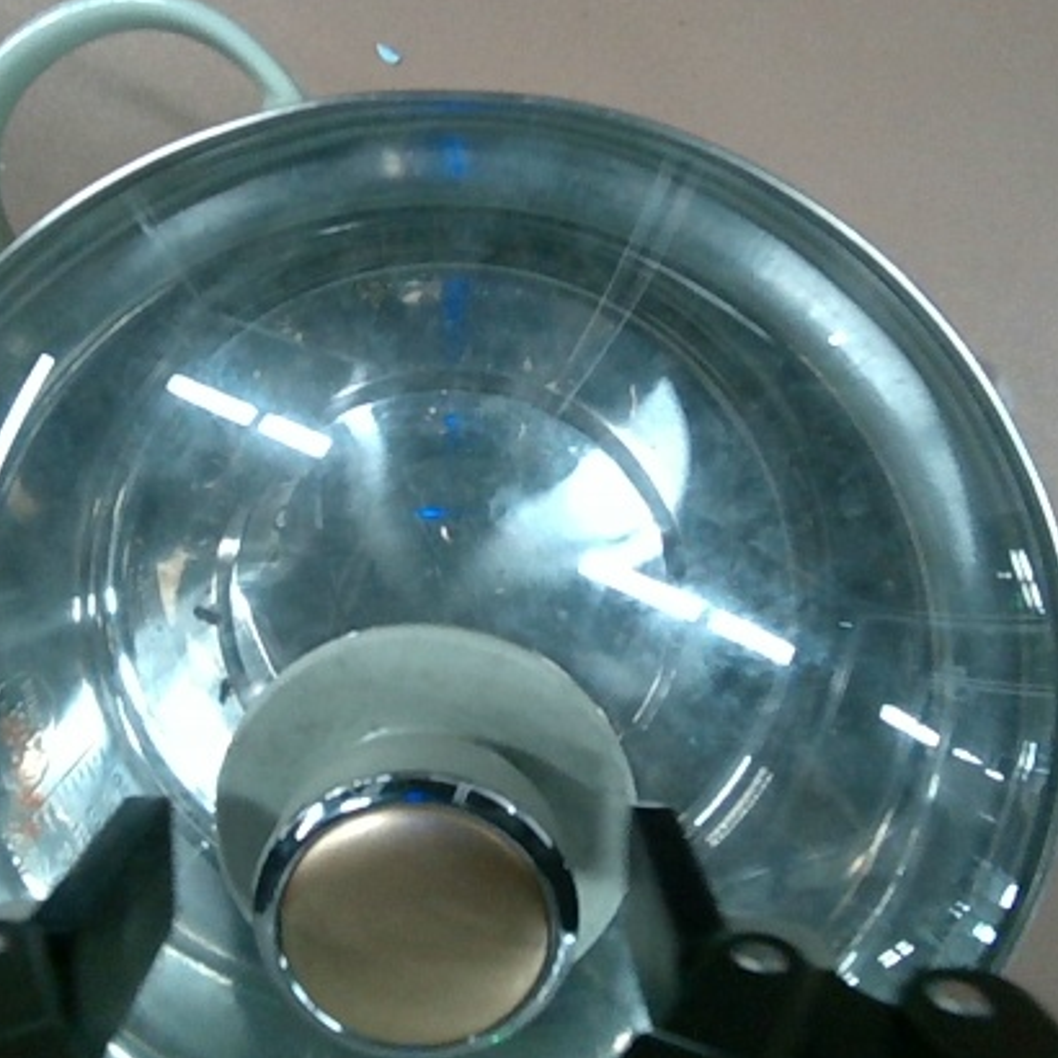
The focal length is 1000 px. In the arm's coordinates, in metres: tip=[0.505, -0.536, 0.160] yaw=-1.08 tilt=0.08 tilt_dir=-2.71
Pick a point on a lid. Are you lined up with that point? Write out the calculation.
Lid: at (421, 305)
Spot straight below the gripper: (399, 876)
Gap right in the picture ~ 0.003 m
Gap up in the picture ~ 0.095 m
Picture right, in the arm's axes = (cos(yaw), sin(yaw)) = (cos(-1.08), sin(-1.08)) = (0.471, -0.882)
Picture up, in the arm's axes = (-sin(yaw), cos(yaw)) = (0.882, 0.471)
Move = gap right * picture right + gap up * picture up = 0.003 * (0.471, -0.882) + 0.095 * (0.882, 0.471) = (0.085, 0.042) m
New position = tip + move = (0.505, -0.536) + (0.085, 0.042) = (0.590, -0.494) m
Distance to move = sqrt(0.085**2 + 0.042**2) = 0.095 m
Lined up (within 0.02 m)? 0.095 >= 0.02, so no
